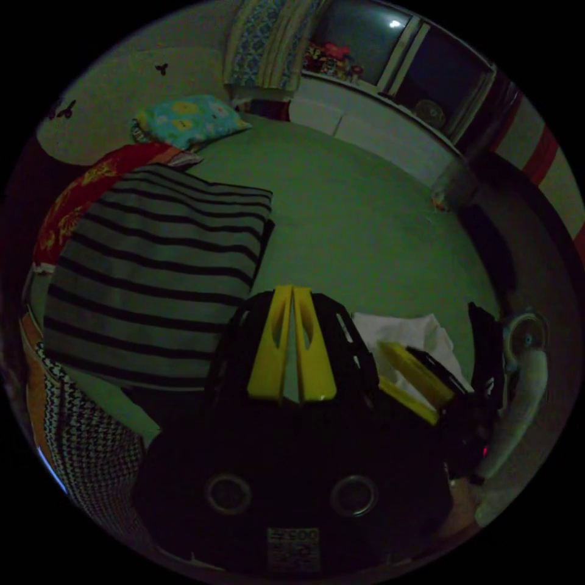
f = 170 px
What distance separates pixel (x=421, y=195) from the camera? Give it in inches.

48.5 in

Estimate how far from the lens pixel (x=365, y=175) is. Give it in inches.

39.6 in

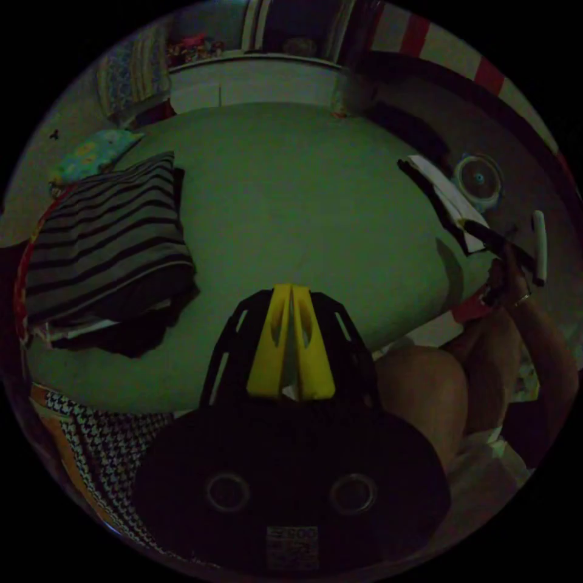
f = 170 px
What distance separates pixel (x=143, y=285) from the camera? Give it in inches.

10.0 in

Estimate how far from the lens pixel (x=221, y=323) is. Give it in inches.

14.4 in

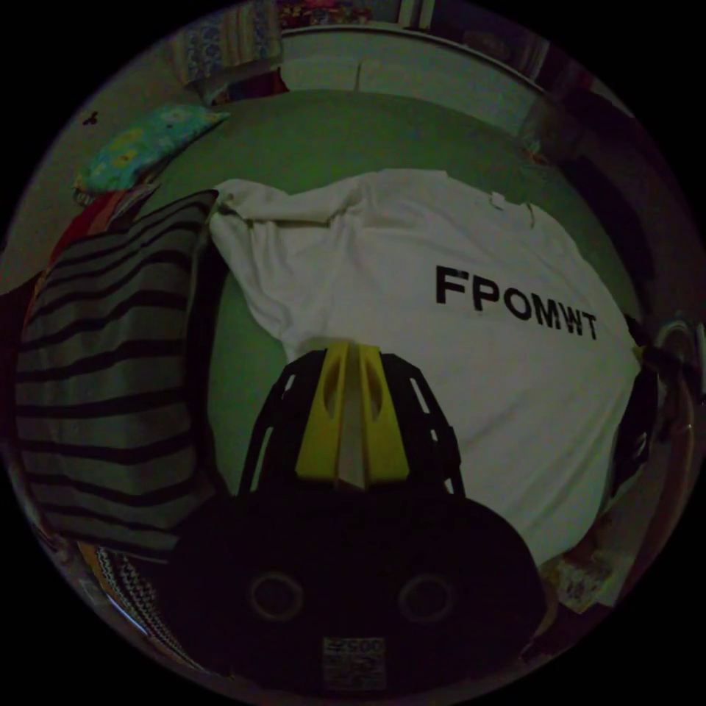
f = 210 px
What distance separates pixel (x=487, y=325) from the camera? Give it in inches.

12.9 in

Estimate how far from the lens pixel (x=426, y=222) is. Give it in inches.

13.6 in

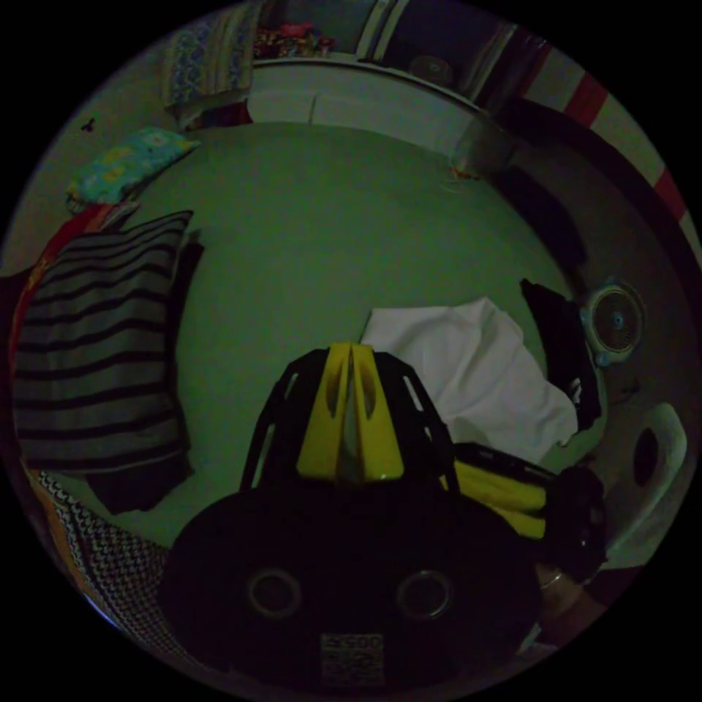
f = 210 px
What distance separates pixel (x=261, y=269) from the camera? Give it in inches.

16.9 in

Estimate how far from the lens pixel (x=499, y=307) is. Give it in inches.

22.1 in

